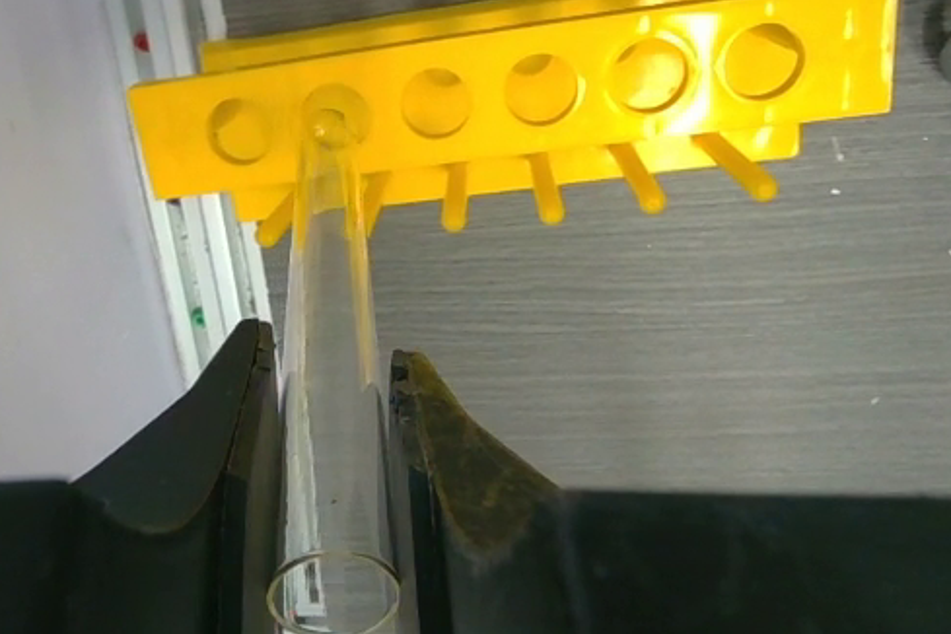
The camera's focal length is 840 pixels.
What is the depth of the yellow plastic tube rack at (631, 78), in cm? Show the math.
Physical size: about 22.5 cm
Edge pixels: (150, 175), (892, 58)
Apparent size = sqrt((892 - 150)^2 + (175 - 58)^2) = 751 px
Depth = focal length * physical size / apparent size = 840 * 22.5 / 751 = 25.2 cm
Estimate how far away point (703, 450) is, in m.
0.39
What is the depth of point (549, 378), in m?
0.39
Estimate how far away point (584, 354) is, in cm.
38.3
